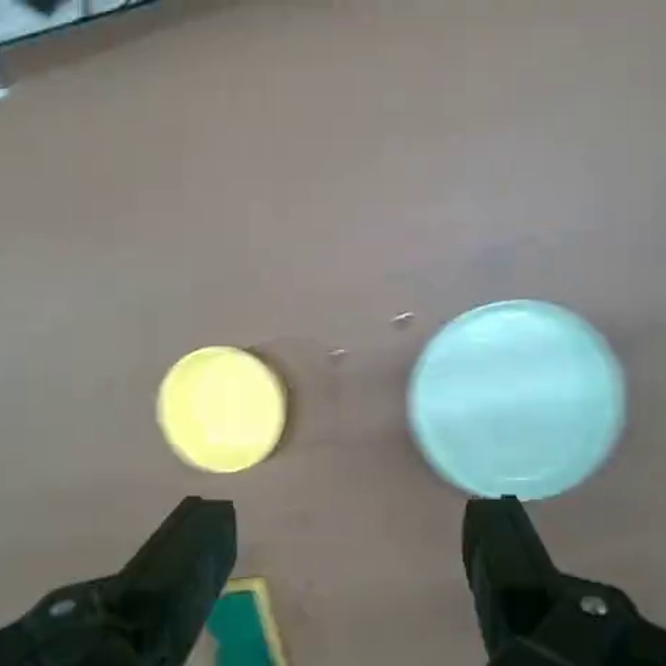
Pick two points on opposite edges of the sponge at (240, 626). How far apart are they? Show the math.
Physical size ≈ 6.8 cm
Opposite edges: (211, 634), (274, 618)
Size in the image = √((274 - 211)² + (634 - 618)²) = 65 px
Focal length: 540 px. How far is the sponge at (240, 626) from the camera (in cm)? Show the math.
Depth = focal length × physical size / size in the image = 540 × 6.8 / 65 = 56.5 cm
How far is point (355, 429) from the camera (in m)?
0.525
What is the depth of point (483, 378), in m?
0.498
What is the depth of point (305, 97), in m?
0.498
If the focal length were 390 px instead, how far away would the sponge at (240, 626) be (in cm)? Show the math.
Depth = focal length × physical size / size in the image = 390 × 6.8 / 65 = 40.8 cm
